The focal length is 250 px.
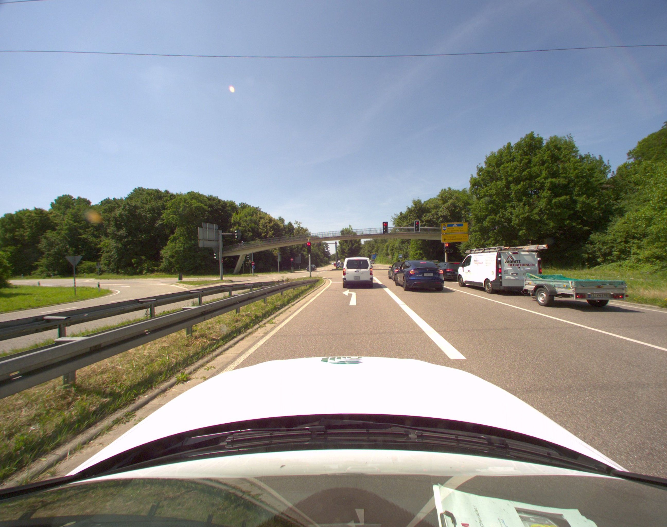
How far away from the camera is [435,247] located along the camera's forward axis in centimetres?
4715

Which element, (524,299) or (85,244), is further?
(85,244)

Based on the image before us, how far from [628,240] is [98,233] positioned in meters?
95.9

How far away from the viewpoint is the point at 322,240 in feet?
159

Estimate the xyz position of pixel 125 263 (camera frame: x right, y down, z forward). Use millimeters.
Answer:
(-49022, 322, 57459)

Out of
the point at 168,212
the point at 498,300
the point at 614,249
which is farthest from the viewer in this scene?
the point at 168,212

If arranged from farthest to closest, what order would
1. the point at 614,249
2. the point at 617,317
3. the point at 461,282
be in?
the point at 614,249 → the point at 461,282 → the point at 617,317

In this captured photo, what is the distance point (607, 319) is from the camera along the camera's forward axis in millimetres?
6275

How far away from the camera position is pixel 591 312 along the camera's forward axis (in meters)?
7.06

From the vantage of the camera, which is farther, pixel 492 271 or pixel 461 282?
pixel 461 282

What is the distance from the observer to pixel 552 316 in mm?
6714

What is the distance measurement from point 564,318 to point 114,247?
242ft

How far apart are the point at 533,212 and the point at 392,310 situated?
23.0 meters

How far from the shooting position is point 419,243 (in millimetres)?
51605

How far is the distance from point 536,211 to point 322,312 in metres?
24.8

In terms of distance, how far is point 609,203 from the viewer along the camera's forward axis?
2426 centimetres

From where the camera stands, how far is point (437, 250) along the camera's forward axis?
156ft

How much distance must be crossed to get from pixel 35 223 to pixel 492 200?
10088 centimetres

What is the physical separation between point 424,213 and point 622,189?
76.2 feet

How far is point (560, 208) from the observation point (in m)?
22.4

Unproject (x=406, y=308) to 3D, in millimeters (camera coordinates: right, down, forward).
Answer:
(2178, 1475, 7989)

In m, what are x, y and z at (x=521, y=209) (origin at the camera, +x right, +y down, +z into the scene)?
(17.84, -5.03, 24.34)
